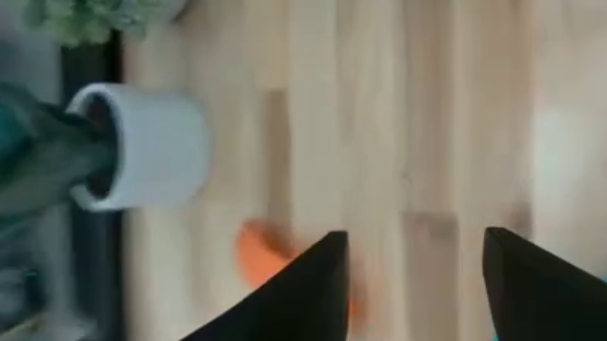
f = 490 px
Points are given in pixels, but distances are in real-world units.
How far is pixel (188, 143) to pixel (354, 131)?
Around 15.3 cm, point to point.

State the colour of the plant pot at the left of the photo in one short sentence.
The pot is white.

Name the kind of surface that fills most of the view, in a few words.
A light wooden surface

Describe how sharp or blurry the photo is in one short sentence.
The photo is blurry overall, with soft edges and little fine detail.

